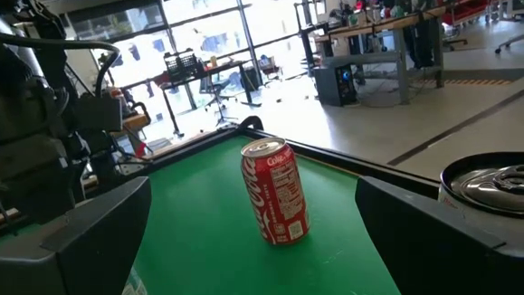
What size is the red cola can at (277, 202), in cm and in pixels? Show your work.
Real span ≈ 12.7 cm
Opposite edges: (261, 138), (288, 244)
Span in the image = √((288 - 261)² + (244 - 138)²) = 109 px
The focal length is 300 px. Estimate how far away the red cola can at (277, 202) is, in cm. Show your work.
Distance from the camera = focal length × real span / span in the image = 300 × 12.7 / 109 = 35.0 cm
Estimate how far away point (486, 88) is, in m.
2.684
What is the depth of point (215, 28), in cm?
441.5
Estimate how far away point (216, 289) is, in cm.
31.7
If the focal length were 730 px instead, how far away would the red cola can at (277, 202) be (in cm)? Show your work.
Distance from the camera = focal length × real span / span in the image = 730 × 12.7 / 109 = 85.1 cm
